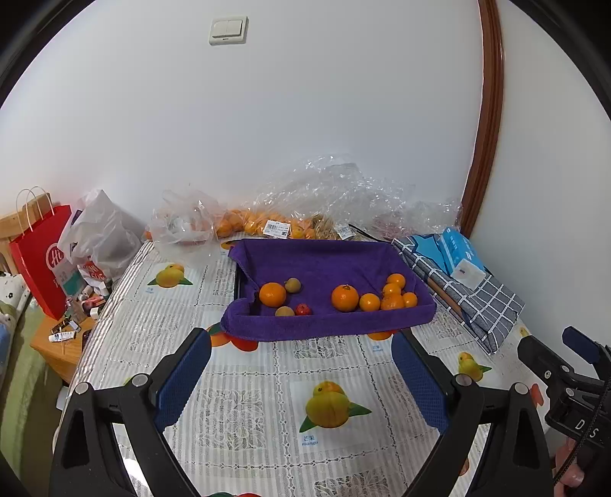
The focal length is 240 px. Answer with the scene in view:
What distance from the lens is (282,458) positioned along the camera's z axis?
182mm

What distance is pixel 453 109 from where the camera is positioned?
49.2 centimetres

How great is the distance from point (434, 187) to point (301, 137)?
444mm

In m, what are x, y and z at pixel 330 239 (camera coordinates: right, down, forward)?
(0.061, -0.055, 0.497)

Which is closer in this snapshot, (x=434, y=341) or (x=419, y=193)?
(x=434, y=341)

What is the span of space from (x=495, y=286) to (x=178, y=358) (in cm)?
64.0

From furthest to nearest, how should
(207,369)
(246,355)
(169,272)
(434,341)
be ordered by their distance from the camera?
(169,272) > (434,341) > (246,355) > (207,369)

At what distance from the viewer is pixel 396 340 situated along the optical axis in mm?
108

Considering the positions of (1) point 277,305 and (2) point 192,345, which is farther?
(1) point 277,305

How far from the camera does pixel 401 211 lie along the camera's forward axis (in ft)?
2.02

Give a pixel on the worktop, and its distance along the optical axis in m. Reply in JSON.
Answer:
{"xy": [244, 386], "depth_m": 0.252}

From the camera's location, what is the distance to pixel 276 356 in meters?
0.30

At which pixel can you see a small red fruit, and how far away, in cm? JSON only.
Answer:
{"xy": [303, 309], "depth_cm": 34.2}

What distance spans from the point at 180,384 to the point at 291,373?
22.6cm

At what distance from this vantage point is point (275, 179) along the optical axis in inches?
22.25

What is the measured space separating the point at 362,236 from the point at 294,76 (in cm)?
43.6

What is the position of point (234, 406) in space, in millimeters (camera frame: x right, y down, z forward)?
(-78, 162, 226)

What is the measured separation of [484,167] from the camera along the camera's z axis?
1.832ft

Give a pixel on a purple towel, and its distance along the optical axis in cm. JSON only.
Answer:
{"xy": [325, 268], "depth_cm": 46.6}

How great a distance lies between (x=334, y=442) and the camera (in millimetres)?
201
